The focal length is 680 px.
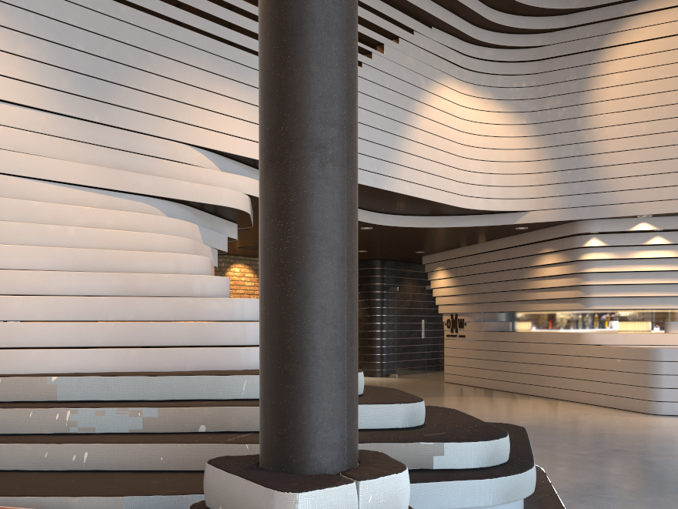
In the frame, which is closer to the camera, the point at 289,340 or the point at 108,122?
the point at 289,340

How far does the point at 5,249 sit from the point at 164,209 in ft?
5.11

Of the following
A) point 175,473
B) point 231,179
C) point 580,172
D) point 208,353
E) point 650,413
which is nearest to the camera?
point 175,473

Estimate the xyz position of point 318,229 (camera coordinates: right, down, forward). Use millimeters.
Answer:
(-73, -88, 2427)

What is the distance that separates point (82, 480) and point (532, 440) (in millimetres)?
4871

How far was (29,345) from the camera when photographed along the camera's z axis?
15.0ft

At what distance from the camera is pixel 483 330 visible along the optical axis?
12807 mm

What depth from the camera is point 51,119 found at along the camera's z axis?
5438 millimetres

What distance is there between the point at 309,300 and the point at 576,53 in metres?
8.81

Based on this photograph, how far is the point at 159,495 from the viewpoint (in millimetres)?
3375

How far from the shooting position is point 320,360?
2382 mm

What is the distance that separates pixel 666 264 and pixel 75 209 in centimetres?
801

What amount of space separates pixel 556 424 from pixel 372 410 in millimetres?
4659

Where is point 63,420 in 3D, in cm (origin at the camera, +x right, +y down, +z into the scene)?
(-170, 102, 411)

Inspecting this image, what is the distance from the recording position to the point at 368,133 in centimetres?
830

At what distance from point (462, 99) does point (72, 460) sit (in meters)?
7.68

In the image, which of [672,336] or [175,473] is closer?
[175,473]

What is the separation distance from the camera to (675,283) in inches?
390

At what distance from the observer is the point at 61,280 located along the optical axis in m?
4.83

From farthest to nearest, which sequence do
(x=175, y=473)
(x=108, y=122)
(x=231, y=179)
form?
1. (x=231, y=179)
2. (x=108, y=122)
3. (x=175, y=473)

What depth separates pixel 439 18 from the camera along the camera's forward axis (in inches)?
365

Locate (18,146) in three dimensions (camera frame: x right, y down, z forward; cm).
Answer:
(-239, -79, 521)

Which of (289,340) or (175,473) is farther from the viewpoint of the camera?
(175,473)
